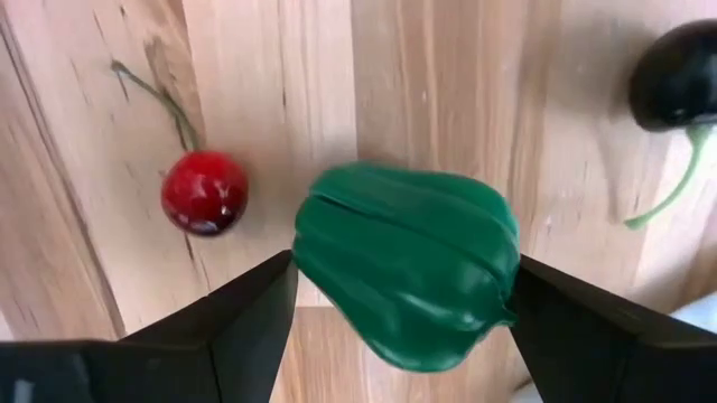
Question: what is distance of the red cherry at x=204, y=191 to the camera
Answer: I'd say 9.4cm.

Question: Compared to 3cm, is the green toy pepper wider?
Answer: yes

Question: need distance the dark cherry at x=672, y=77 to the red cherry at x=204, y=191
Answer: Looks like 11.5cm.

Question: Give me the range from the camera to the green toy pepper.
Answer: Around 8.0cm.

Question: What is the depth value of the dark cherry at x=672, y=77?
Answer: Around 8.2cm.

